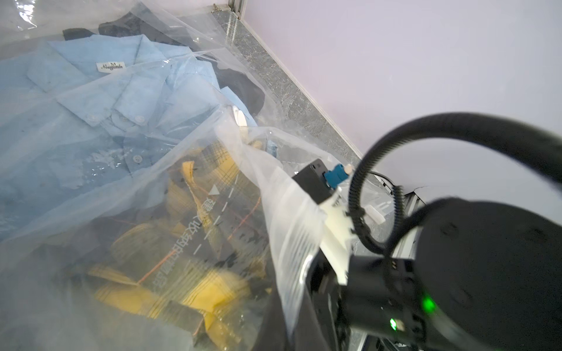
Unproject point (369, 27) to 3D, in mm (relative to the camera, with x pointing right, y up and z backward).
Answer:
(186, 289, -419)

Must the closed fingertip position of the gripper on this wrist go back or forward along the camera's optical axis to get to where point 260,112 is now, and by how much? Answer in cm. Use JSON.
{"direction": "forward", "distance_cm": 35.6}

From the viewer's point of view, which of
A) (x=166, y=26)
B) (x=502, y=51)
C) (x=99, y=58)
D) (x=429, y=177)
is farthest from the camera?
(x=429, y=177)

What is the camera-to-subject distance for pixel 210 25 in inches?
19.47

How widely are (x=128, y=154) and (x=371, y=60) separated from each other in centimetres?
49.6

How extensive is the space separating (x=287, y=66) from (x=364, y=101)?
23.1cm

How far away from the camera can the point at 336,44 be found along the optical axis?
46.7cm

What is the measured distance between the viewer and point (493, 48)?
336 mm

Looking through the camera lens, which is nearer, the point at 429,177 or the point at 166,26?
the point at 166,26

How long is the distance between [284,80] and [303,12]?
0.148 m

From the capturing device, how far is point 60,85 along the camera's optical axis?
255 millimetres

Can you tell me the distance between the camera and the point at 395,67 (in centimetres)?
42.5

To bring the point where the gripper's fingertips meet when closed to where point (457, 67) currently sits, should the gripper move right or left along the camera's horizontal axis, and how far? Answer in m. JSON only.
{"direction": "right", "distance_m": 0.330}

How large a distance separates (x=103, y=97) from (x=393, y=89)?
0.534 metres

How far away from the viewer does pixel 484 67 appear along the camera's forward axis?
35.1 centimetres

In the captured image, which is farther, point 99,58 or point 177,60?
point 177,60

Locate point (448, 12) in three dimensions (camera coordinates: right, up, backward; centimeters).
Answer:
(29.2, 26.4, -34.4)

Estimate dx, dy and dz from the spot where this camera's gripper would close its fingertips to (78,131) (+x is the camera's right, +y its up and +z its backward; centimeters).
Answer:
(-26.0, 10.0, -15.5)

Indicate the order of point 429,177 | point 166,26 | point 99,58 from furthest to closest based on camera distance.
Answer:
point 429,177 → point 166,26 → point 99,58

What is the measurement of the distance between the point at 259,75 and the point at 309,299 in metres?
0.514

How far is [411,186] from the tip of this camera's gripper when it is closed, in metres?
0.572

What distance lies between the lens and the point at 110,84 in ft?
0.924

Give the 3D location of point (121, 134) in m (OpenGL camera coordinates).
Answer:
(-0.222, 0.050, -0.271)

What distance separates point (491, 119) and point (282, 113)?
0.431 meters

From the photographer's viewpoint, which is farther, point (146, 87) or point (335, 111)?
point (335, 111)

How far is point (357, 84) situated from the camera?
0.480 meters

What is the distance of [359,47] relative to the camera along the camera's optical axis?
0.446 metres
